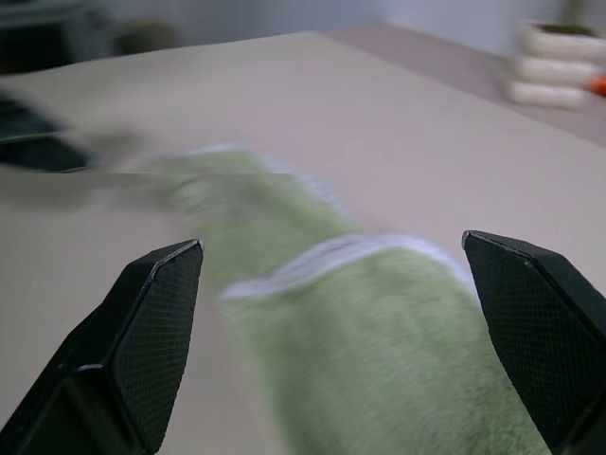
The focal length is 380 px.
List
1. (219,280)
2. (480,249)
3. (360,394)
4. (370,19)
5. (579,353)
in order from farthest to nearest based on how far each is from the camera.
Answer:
(370,19)
(219,280)
(360,394)
(480,249)
(579,353)

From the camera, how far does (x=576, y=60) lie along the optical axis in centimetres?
42.2

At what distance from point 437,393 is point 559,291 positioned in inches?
4.57

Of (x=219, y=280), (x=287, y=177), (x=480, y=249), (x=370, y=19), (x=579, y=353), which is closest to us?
(x=579, y=353)

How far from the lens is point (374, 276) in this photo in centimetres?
20.5

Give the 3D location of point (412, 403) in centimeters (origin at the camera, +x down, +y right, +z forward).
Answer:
(7.6, 4.9, 16.1)

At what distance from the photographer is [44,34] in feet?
2.770

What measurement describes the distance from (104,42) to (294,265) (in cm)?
96.0

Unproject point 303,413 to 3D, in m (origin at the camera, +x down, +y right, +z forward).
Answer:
(0.080, 0.002, 0.159)

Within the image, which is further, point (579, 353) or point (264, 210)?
point (264, 210)

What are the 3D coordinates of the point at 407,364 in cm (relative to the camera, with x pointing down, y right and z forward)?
(6.4, 5.1, 17.5)

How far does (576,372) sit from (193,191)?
267mm

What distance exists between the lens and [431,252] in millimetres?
214

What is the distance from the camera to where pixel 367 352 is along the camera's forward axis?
7.09 inches

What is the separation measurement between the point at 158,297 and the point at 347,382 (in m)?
0.124

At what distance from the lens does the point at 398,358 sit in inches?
6.97

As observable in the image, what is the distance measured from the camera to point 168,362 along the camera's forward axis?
0.074 meters

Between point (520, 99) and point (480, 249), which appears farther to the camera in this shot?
point (520, 99)

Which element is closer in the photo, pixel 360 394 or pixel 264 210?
pixel 360 394

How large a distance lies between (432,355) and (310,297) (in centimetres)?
6.7

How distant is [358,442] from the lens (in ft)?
0.493

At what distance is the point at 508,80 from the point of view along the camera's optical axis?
0.462 metres

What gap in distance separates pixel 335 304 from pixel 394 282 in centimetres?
3.4
